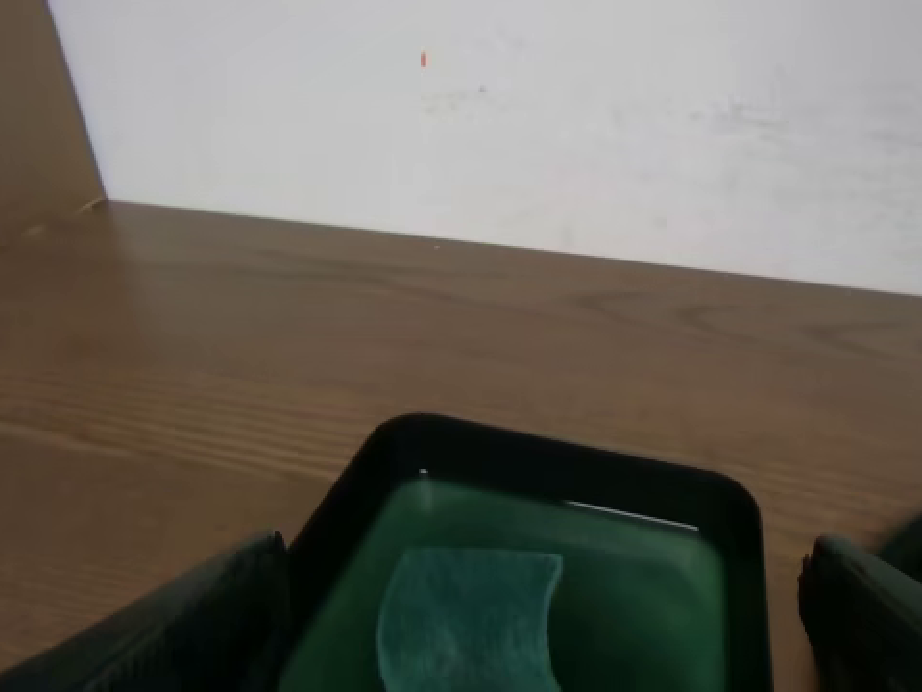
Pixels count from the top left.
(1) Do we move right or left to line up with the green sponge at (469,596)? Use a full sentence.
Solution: Horizontally, the green sponge at (469,596) is offset from the gripper to the left.
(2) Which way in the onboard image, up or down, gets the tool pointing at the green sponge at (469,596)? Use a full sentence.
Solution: In this camera frame, the fingers aim at the green sponge at (469,596) once they move down.
